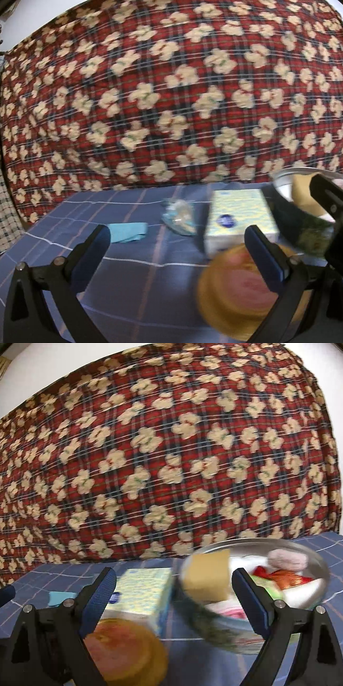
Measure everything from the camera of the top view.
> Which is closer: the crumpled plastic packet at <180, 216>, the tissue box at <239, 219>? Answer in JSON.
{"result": "tissue box"}
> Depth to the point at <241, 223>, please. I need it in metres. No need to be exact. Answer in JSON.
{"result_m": 0.19}
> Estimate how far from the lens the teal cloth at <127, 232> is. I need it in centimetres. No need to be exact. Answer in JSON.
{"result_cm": 26}
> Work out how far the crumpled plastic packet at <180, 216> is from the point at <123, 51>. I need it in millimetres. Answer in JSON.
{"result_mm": 444}
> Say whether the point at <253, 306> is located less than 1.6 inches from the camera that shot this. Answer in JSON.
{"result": false}
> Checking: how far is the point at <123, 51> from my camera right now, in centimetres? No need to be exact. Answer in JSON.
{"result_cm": 34}
